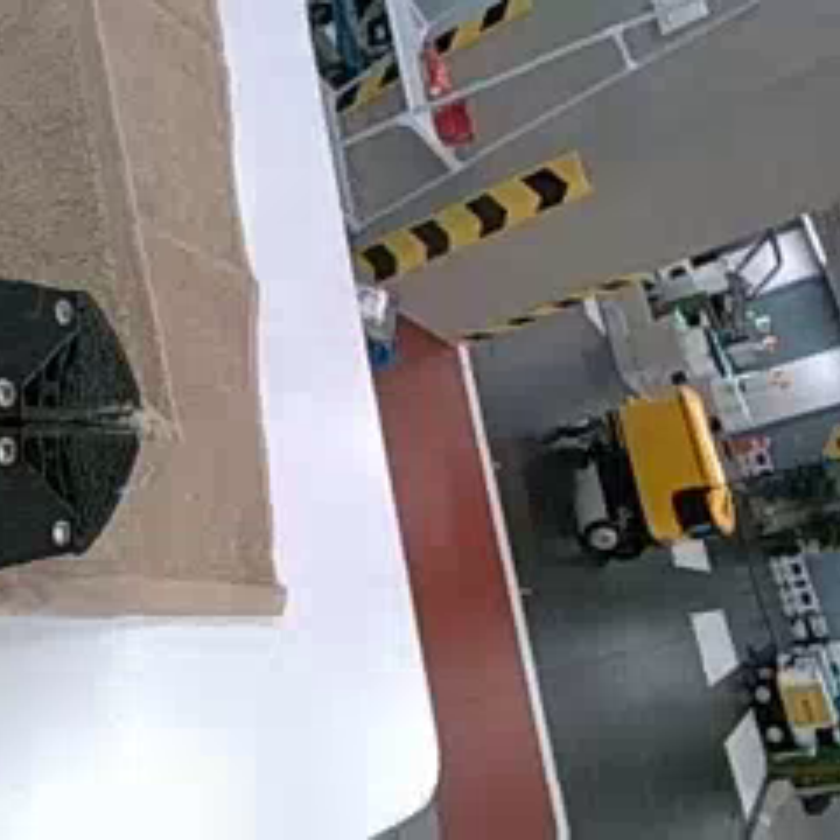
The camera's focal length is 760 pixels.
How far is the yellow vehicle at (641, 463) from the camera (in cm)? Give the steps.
True size ≈ 75.2 cm
Edges: (626, 403), (663, 545)
Size in pixels = √((663 − 626)² + (545 − 403)²) = 147 px
Distance from the camera = focal length × true size / size in pixels = 760 × 75.2 / 147 = 388.8 cm
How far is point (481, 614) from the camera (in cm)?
262.2
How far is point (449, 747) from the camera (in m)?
2.173
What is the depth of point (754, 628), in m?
9.347
